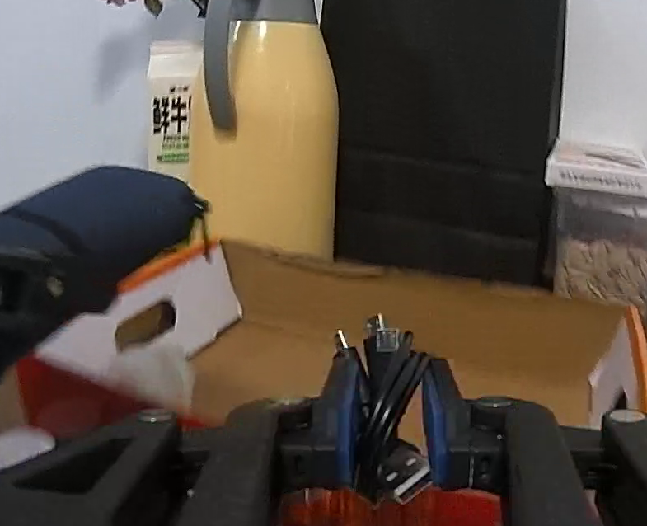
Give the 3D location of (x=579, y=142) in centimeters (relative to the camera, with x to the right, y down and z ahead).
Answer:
(27.7, -13.1, 61.8)

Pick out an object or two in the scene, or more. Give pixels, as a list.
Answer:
- bundled black cable (388, 400)

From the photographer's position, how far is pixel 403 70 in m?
0.587

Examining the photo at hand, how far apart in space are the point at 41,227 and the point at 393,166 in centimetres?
44.7

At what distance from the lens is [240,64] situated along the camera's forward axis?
49.4 cm

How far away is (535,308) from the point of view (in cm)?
41.3

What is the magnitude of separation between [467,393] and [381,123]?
308 millimetres

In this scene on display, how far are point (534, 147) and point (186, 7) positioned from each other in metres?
0.536

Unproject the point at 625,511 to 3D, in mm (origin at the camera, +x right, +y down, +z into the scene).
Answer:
(41, 35, 72)

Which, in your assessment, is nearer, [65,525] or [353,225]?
[65,525]

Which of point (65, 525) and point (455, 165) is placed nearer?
point (65, 525)

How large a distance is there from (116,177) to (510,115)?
1.325 ft

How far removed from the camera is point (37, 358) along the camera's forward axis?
29.6 cm

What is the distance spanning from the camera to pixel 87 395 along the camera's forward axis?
286 mm

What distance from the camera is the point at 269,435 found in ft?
0.294

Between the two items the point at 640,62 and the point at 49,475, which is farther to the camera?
the point at 640,62

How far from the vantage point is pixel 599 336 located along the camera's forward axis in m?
0.401

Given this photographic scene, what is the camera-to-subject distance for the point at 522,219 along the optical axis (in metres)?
0.558
